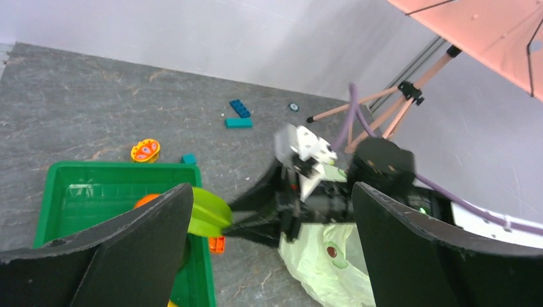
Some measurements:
farther from lens, pixel <43, 164> or pixel <401, 38>	pixel <401, 38>
pixel <257, 188> depth estimate	367 mm
front-most of pixel <311, 52>, pixel <405, 110>	pixel <405, 110>
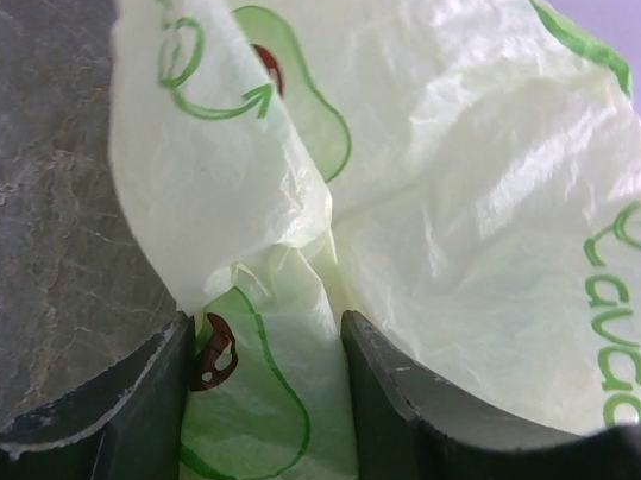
farther from lens, pixel <255, 444> or pixel <403, 279>	pixel <403, 279>
pixel <187, 398> depth estimate	119 mm
front-most of pixel <44, 212>, pixel <315, 431>	pixel <315, 431>
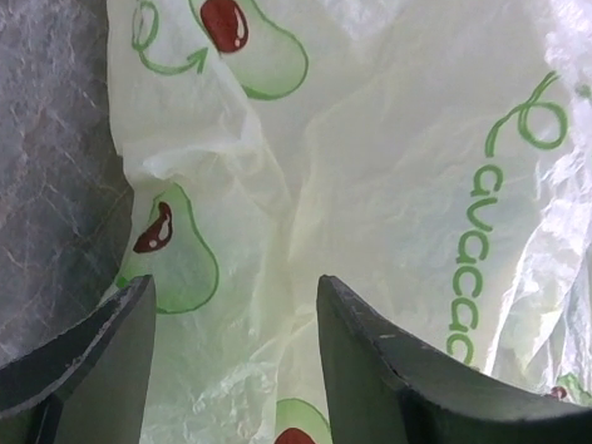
farther from lens, pixel <256, 216> or pixel <124, 410>	pixel <256, 216>
pixel <548, 215> depth estimate	166 mm
front-most of pixel <296, 183>, pixel <136, 375>	pixel <136, 375>
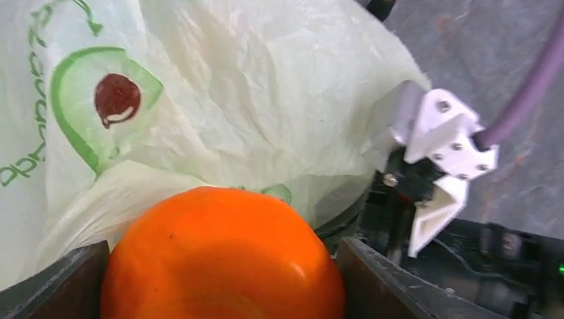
farther from lens, pixel <355, 268> or pixel <491, 160>	pixel <491, 160>
pixel <499, 147> depth estimate	442 mm
